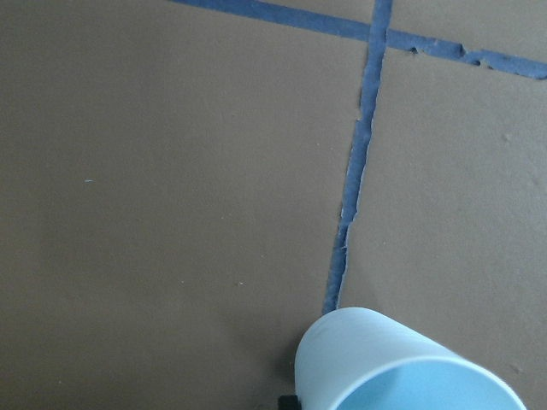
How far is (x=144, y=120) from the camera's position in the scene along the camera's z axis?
0.206 metres

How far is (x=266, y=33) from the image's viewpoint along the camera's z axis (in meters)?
0.211

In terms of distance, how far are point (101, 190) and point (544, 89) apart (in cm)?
24.7

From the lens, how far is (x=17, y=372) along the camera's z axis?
20.0 centimetres

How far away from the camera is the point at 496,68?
0.720ft

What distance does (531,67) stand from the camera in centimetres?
22.1

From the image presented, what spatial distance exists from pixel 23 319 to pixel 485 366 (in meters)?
0.245

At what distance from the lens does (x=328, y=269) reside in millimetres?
211

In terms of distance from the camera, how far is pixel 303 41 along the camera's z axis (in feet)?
0.697

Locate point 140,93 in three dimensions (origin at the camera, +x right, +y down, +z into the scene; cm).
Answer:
(-6.9, -5.9, 20.6)

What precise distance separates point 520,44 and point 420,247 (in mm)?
127

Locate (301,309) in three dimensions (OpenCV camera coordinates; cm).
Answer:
(1.4, 5.4, 21.0)

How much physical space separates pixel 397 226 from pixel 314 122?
0.072 meters

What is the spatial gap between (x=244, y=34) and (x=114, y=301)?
6.10 inches

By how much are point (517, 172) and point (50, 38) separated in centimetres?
25.9

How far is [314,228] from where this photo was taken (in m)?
0.211

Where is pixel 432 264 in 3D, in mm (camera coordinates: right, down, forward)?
(86, 31, 215)

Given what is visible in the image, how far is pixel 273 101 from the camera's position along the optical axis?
0.692 ft
